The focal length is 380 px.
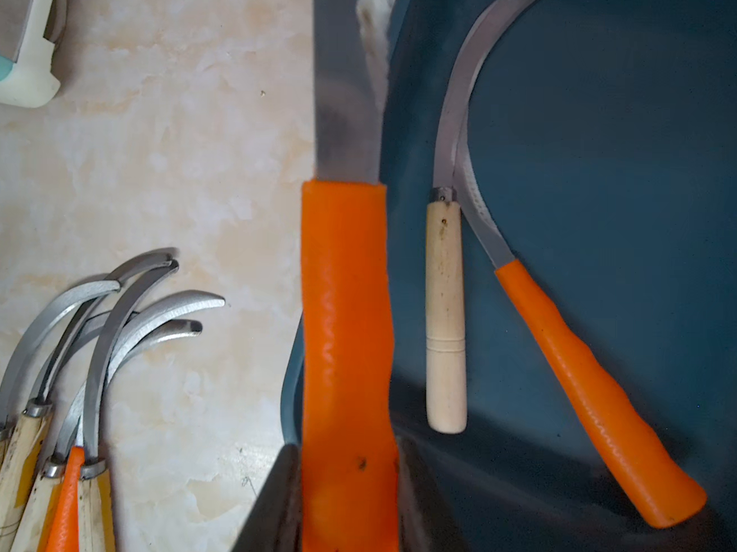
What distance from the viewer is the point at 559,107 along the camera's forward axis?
0.231 metres

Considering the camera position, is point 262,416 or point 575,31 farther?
point 262,416

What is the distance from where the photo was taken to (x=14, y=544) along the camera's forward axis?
0.293m

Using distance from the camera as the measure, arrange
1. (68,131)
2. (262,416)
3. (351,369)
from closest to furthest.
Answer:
(351,369) → (262,416) → (68,131)

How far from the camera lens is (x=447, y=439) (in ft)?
0.812

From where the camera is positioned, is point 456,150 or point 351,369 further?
point 456,150

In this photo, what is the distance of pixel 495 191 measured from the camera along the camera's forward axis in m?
0.239

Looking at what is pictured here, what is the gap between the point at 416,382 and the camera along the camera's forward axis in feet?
0.824

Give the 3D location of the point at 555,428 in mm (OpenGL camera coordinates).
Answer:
(111, -85, -237)

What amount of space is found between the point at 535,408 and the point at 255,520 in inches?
8.23

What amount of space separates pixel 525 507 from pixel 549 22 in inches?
10.72

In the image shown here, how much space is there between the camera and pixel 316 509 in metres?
0.079

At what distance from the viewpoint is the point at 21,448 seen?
0.954 feet

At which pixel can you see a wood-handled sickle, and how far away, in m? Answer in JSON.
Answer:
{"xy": [444, 320], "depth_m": 0.226}

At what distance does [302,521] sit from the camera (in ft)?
0.269

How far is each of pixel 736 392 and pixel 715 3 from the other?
0.204 m

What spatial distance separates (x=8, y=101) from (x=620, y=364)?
47.7 cm

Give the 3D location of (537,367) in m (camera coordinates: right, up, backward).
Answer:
(0.102, -0.051, -0.238)
